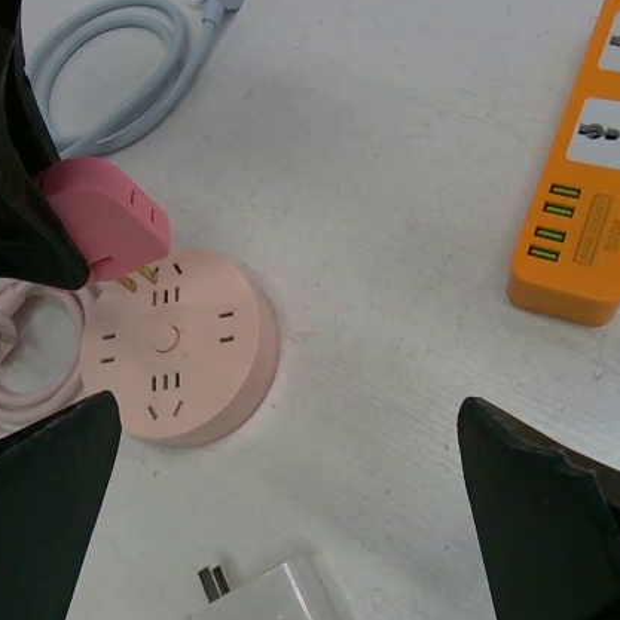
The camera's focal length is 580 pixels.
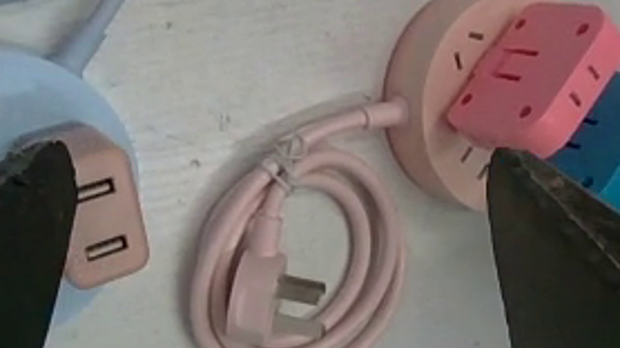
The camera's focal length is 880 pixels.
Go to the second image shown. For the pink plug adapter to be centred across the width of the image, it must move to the left.
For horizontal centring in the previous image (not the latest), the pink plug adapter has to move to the right.
